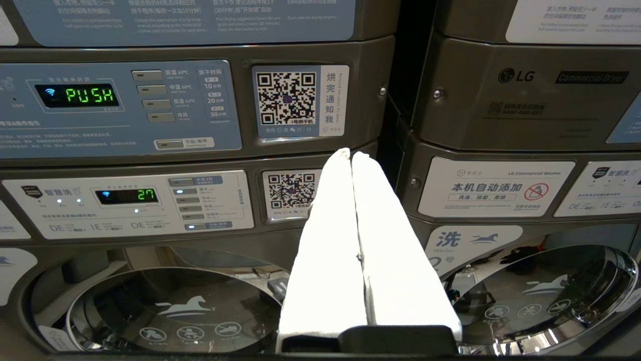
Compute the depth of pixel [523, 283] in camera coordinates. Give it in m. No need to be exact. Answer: 0.67
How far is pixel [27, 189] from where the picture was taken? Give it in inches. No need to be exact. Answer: 16
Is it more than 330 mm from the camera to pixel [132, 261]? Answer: Yes
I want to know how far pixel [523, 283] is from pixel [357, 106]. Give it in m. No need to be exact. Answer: 0.55
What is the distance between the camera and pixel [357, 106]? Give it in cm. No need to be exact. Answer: 38
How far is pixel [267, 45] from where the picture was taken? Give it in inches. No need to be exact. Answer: 12
